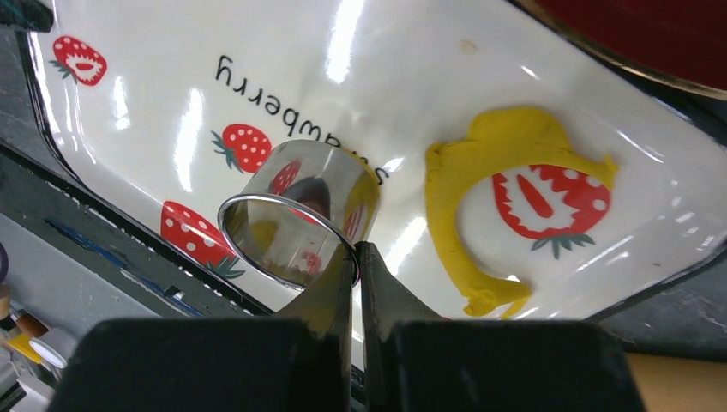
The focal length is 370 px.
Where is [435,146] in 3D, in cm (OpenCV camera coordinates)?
(3.4, -2.8, 17.0)

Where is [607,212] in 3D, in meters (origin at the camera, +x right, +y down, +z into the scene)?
(0.108, 0.002, 0.162)

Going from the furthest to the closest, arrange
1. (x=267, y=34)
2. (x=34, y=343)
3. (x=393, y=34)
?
(x=34, y=343) → (x=267, y=34) → (x=393, y=34)

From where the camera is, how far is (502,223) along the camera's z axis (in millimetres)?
185

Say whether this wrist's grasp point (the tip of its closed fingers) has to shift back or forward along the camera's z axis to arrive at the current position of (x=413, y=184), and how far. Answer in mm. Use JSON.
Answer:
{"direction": "forward", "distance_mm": 42}

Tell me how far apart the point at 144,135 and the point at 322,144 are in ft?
0.47

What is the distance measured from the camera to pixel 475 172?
0.16 meters

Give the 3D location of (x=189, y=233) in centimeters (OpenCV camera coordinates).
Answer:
(-13.5, 2.0, 28.8)

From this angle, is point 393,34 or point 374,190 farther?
point 374,190

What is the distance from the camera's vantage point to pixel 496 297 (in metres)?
0.20

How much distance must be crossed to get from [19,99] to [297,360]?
0.38 m

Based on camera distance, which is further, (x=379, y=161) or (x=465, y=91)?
(x=379, y=161)

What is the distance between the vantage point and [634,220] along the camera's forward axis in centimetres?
15.9

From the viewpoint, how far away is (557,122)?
0.15m

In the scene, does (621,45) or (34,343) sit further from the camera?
(34,343)

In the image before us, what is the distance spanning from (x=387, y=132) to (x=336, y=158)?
28mm

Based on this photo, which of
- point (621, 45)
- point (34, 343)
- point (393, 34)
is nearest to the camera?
point (621, 45)

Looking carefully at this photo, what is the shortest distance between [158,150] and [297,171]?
0.488 feet

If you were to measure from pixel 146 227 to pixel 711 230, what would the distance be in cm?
37.1

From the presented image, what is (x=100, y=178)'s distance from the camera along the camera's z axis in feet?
0.96

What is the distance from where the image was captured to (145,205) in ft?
0.98

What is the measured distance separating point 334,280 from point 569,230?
12.8 centimetres

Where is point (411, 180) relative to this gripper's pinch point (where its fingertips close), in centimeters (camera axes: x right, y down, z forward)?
(2.7, -3.1, 4.1)

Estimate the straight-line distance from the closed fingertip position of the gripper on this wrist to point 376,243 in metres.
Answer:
0.08

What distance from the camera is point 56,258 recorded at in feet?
1.44

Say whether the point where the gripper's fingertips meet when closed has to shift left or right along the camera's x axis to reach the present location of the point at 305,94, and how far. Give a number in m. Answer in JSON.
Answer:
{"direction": "left", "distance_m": 0.027}

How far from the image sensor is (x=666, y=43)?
0.376 ft
